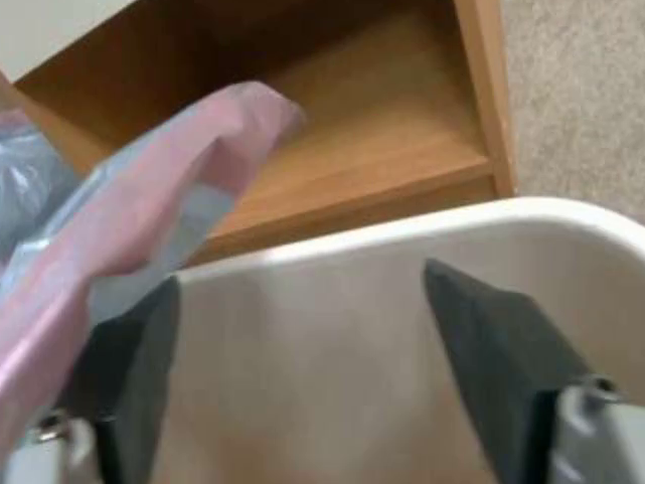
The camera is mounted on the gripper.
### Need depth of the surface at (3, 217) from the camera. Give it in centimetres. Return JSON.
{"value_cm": 50.6}

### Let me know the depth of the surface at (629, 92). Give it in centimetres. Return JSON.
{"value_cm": 48.7}

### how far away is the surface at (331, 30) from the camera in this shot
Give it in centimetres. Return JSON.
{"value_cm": 63.1}

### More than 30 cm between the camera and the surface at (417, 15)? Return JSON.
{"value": true}

